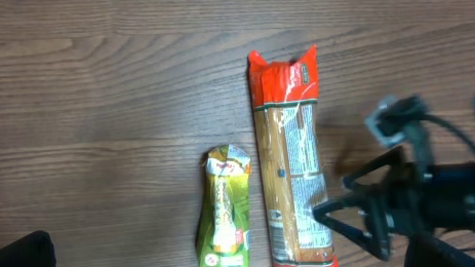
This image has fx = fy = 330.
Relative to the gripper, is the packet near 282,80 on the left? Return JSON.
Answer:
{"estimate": false}
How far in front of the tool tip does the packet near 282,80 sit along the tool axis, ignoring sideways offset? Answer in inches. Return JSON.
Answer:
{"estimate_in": 11.4}
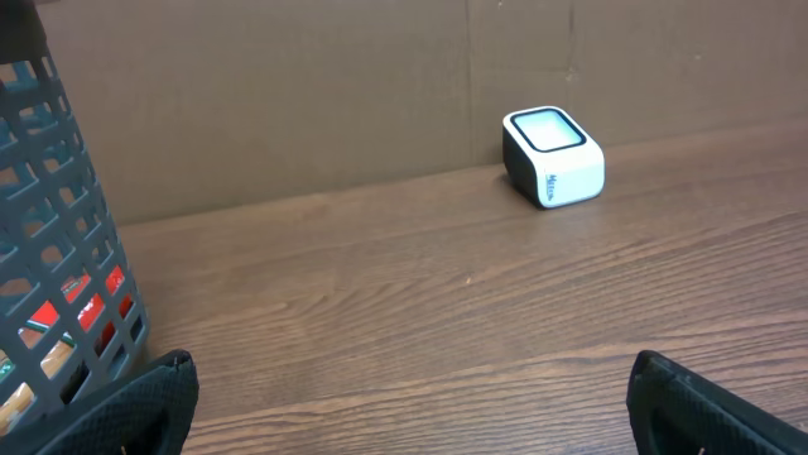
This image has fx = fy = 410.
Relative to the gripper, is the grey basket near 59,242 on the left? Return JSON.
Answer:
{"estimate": true}
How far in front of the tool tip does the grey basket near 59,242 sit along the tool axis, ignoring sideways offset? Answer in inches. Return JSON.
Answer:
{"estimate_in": 5.3}
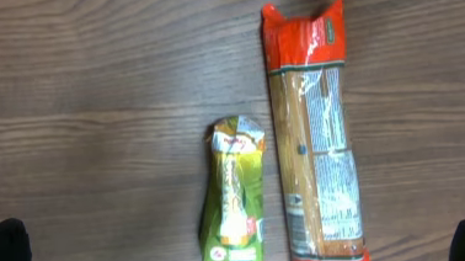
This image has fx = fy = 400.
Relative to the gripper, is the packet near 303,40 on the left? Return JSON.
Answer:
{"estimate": false}
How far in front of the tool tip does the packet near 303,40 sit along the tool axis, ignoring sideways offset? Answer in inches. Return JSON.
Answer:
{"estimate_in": 11.3}
